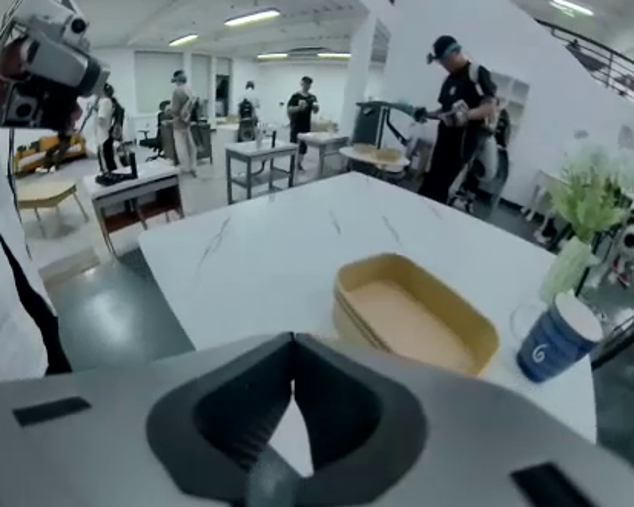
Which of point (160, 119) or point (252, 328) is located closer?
point (252, 328)

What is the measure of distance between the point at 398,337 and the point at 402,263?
3.73 inches

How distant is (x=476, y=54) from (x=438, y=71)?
0.62 metres

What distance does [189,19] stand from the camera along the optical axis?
2.47 m

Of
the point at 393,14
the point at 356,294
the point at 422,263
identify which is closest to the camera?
the point at 356,294

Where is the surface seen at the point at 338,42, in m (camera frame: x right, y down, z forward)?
(0.565, -4.514, 3.793)

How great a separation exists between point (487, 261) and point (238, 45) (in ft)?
20.08

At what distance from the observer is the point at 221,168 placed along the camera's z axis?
11.111ft

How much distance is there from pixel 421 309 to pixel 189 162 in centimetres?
377.1

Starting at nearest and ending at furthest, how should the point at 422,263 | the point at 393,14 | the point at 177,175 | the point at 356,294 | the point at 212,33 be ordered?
1. the point at 356,294
2. the point at 422,263
3. the point at 177,175
4. the point at 393,14
5. the point at 212,33

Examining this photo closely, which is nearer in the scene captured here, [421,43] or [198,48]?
[421,43]

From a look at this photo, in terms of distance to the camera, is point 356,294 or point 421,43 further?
point 421,43

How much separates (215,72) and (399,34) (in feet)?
13.40

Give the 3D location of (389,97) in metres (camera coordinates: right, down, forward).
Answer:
(1.210, -2.446, 3.142)

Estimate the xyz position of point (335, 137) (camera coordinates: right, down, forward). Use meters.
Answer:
(0.271, -1.564, 2.899)

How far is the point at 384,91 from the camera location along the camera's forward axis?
3147mm

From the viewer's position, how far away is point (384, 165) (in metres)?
1.35

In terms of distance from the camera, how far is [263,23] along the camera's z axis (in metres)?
3.04

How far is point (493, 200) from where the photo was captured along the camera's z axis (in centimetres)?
284.9

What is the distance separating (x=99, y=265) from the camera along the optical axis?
4.343 ft

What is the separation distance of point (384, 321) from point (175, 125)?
3.73 m

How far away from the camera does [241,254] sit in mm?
350

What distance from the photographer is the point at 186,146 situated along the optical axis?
114.80 inches
